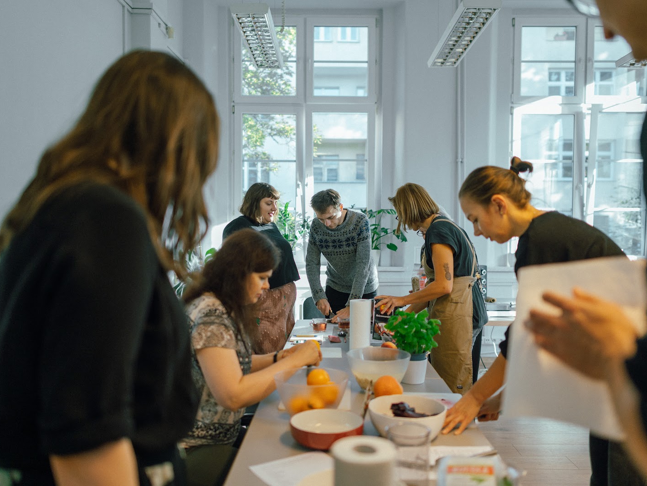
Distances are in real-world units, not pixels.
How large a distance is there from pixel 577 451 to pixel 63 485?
3465 mm

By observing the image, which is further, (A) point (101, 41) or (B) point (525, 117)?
(B) point (525, 117)

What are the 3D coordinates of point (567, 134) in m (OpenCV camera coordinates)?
(2.73, -1.21, 6.04)

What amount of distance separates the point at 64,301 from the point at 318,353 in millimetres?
1417

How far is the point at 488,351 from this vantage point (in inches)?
230

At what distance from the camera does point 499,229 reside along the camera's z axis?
2.01 m

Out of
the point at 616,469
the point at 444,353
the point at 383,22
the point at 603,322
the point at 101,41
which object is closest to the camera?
the point at 603,322

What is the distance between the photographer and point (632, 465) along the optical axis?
1.51 m

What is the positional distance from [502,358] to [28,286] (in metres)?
1.41

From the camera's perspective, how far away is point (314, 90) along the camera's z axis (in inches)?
244

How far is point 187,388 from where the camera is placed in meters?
0.96

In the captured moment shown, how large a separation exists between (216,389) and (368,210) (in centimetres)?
446

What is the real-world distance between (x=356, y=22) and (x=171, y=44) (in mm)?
2137

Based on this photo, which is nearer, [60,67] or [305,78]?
[60,67]

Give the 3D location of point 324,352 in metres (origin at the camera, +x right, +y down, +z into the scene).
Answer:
(0.01, 0.53, 2.65)

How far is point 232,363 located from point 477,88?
4.83m

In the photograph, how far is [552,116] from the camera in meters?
6.07

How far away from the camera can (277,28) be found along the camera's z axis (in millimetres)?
5943

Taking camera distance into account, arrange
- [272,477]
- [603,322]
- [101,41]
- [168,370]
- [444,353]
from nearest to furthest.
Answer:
[603,322]
[168,370]
[272,477]
[444,353]
[101,41]

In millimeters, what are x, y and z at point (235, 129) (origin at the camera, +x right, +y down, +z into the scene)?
(-979, -1263, 6130)

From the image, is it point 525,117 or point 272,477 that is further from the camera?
point 525,117

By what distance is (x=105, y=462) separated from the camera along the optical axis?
72 centimetres

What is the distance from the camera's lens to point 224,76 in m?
6.07
